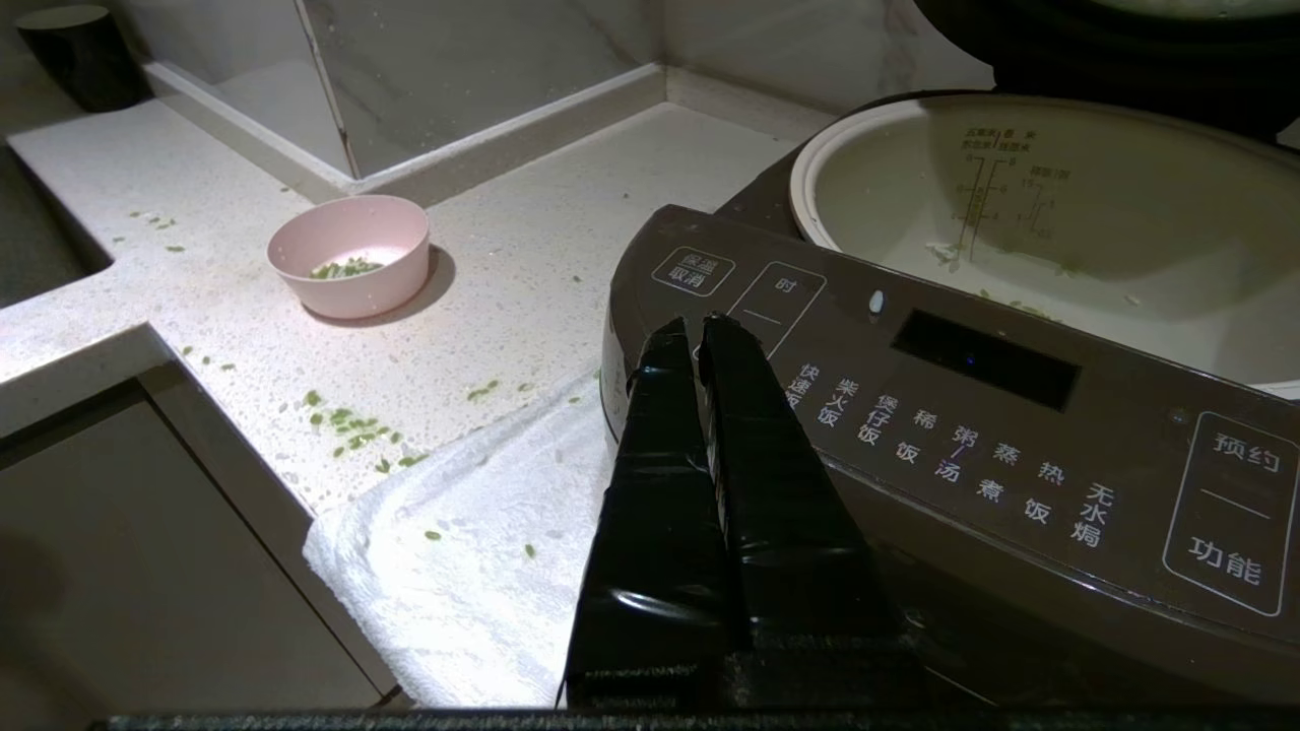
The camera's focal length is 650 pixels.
When the bowl and the pot are compared by camera distance, the farther is the bowl.
The bowl is approximately 12.2 cm in width.
The estimated distance from the pot to the bowl is 53.0 cm.
